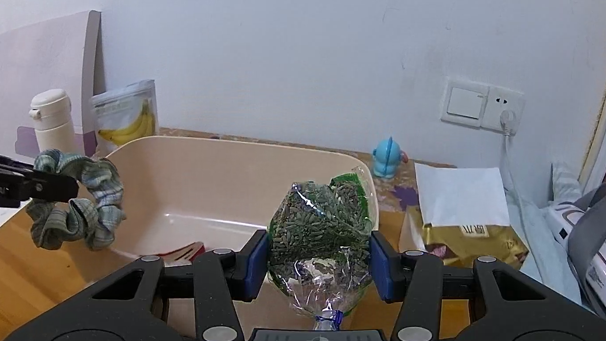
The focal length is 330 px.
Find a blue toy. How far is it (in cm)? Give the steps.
Location: (387, 155)
Endpoints: (375, 148), (396, 168)
Size in the image = sqrt((396 - 375)^2 + (168 - 148)^2) = 29 px
Actual size ≈ 5.2 cm
Distance from the camera = focal length * actual size / size in the image = 330 * 5.2 / 29 = 59.2 cm
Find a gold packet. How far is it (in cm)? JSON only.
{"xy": [458, 245], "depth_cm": 32.0}
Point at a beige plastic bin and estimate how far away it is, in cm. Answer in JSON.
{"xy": [188, 189], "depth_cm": 41.3}
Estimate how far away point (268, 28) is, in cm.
58.8
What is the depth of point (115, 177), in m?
0.22
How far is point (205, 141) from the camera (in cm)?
38.4
